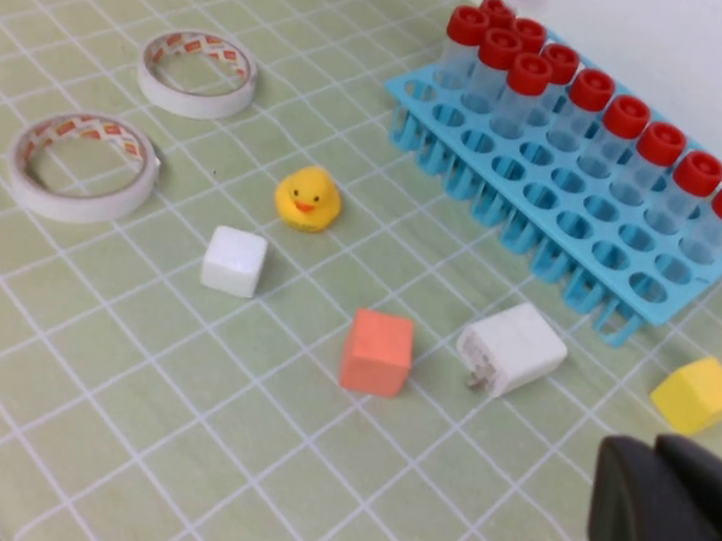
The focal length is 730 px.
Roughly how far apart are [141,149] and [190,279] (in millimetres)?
112

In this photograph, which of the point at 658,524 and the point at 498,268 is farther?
the point at 498,268

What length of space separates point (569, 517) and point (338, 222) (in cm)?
26.0

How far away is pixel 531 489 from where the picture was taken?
17.70 inches

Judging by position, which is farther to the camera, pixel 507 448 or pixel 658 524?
pixel 507 448

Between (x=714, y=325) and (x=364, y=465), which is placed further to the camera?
(x=714, y=325)

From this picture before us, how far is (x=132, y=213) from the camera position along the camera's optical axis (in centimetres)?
51.1

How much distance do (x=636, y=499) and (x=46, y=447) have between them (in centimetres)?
37.3

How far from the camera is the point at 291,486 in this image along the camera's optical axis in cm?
41.4

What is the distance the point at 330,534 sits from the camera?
40.2cm

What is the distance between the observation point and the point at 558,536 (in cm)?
43.4

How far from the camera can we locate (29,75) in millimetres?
574

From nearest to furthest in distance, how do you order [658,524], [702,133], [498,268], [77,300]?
[658,524]
[77,300]
[498,268]
[702,133]

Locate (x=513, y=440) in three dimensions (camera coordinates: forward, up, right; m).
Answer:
(0.469, -0.109, 0.098)

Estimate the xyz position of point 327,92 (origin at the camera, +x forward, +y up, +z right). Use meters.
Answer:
(0.652, 0.158, -0.030)

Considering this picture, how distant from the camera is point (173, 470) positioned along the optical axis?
40.4 cm

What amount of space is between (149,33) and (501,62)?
0.304m

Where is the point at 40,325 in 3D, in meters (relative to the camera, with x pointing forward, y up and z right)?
(0.441, -0.033, -0.193)

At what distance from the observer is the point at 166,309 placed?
46.8 centimetres

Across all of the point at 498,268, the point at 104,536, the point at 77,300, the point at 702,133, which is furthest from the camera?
the point at 702,133

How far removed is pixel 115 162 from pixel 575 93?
350 mm

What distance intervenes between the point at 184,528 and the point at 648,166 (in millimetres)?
403

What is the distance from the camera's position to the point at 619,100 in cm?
55.1
